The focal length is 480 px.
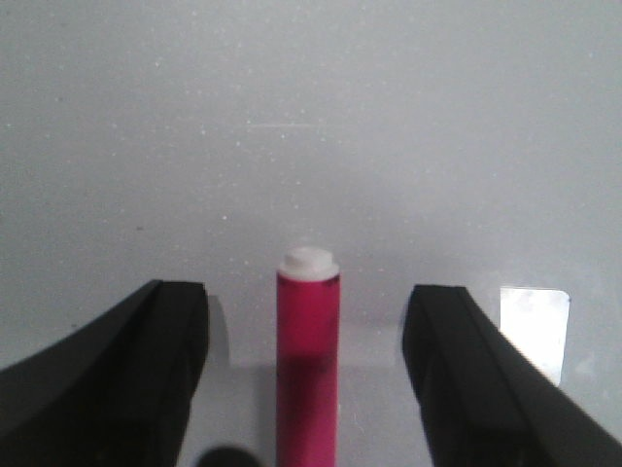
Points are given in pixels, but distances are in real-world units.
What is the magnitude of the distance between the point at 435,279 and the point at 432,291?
14 mm

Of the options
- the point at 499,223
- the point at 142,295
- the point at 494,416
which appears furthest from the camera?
the point at 499,223

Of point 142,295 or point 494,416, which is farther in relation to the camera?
point 142,295

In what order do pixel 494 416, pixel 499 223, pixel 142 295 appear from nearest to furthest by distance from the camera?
pixel 494 416, pixel 142 295, pixel 499 223

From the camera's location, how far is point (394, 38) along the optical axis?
116mm

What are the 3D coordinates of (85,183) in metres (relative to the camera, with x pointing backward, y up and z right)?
(-0.121, 0.007, -0.057)

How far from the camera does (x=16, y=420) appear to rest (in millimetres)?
62

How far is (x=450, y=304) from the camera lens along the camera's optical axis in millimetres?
105

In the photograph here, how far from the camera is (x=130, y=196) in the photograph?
121mm

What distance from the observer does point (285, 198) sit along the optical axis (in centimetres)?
12.1

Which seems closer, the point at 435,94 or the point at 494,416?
the point at 494,416

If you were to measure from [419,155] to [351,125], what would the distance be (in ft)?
0.061

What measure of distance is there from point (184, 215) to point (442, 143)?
0.068 metres

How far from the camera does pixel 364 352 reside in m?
0.126

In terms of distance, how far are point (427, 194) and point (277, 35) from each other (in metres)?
0.054

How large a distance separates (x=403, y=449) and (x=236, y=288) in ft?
0.204

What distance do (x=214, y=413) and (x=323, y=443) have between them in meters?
0.031

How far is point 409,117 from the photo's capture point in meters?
0.118

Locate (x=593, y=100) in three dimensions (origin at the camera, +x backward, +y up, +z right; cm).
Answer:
(-11.8, 2.7, 6.9)

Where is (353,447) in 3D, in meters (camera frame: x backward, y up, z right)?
(-0.129, -0.063, 0.011)

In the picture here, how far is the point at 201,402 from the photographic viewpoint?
0.418 ft

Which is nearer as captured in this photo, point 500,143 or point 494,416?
point 494,416

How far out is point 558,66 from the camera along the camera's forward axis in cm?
11.7
